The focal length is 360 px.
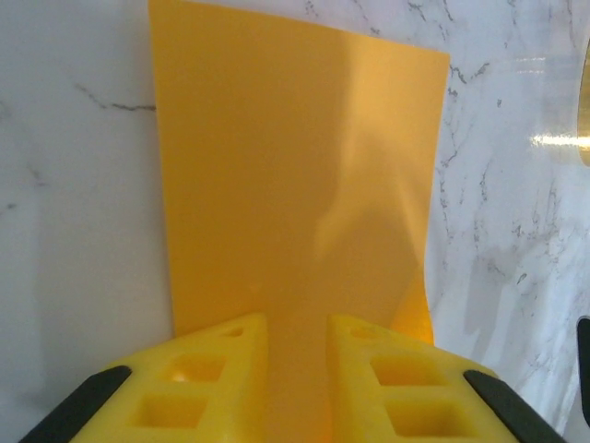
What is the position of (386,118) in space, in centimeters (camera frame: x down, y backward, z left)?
(-3.0, -10.5, -2.7)

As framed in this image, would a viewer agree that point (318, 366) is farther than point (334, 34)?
Yes

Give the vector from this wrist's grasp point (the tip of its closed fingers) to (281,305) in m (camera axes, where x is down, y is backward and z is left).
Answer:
(-0.007, 0.000, 0.004)

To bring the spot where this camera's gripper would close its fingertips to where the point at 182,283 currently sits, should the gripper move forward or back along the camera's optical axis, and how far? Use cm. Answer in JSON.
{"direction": "back", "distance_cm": 2.0}

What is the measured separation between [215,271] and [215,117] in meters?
0.033

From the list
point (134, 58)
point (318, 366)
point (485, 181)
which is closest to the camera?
point (134, 58)

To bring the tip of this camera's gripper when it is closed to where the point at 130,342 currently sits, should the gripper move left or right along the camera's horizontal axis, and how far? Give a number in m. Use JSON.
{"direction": "left", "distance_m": 0.034}

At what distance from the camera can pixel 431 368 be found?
65 mm

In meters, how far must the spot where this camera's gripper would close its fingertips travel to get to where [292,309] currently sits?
0.006

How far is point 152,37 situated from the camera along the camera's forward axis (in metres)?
0.061

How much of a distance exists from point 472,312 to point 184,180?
0.171 meters

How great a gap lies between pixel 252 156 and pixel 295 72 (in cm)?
2.2

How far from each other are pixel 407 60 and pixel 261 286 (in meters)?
0.077

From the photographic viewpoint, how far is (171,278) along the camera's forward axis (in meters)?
0.074

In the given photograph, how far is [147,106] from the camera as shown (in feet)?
0.208

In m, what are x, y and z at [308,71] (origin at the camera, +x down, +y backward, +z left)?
(-0.034, -0.083, -0.003)

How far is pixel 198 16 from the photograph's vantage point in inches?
2.55

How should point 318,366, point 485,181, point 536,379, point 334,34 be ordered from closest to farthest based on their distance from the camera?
point 334,34, point 318,366, point 485,181, point 536,379

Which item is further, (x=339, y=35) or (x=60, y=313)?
(x=339, y=35)

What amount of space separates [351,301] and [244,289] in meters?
0.043

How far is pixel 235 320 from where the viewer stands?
0.084 metres

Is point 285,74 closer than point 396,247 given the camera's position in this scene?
Yes

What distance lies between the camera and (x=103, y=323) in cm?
6.7

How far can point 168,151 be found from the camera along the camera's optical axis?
2.65 inches

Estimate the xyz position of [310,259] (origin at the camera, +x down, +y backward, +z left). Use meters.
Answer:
(0.011, -0.098, -0.004)

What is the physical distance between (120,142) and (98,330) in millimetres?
35

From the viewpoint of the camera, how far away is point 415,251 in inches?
5.22
